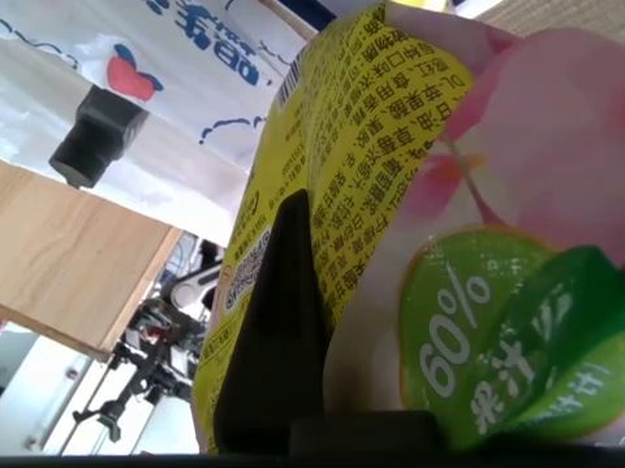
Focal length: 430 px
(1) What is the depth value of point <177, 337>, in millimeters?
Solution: 1547 millimeters from the camera.
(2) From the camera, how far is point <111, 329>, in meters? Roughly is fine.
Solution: It's 0.67 meters away.
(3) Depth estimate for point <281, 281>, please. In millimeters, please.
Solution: It's roughly 91 millimeters from the lens.
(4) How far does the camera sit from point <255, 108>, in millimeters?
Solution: Approximately 243 millimeters.
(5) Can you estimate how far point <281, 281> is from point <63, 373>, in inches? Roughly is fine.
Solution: It comes to 195 inches.
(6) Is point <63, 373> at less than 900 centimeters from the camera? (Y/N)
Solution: Y.
